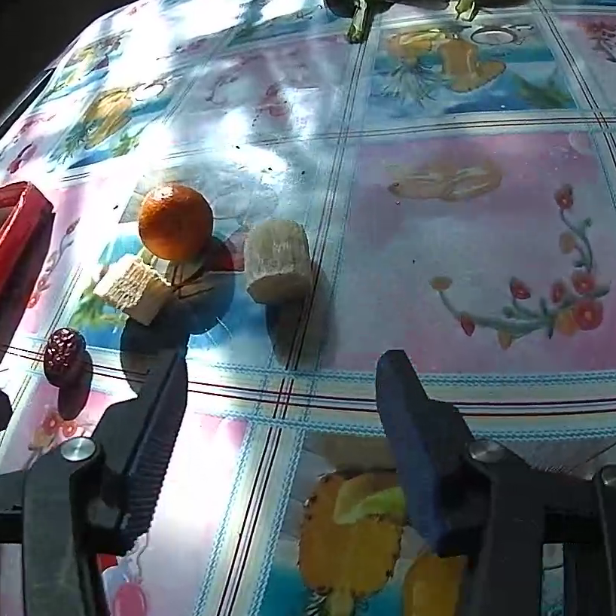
Does the chunk located at 279,260 fit in 1.2 centimetres of space side to side? Write 1 for yes and 0 for no.
0

Which would the camera see as farther away: the chunk located at 279,260 or the orange located at 176,221? Answer in a sentence.
Of the chunk located at 279,260 and the orange located at 176,221, the more distant from the viewpoint is the orange.

how far between the orange located at 176,221 and the chunk located at 279,260
[centimetres] Roughly is fine. Answer in a sentence.
The distance separating the orange located at 176,221 and the chunk located at 279,260 is roughly 6 centimetres.

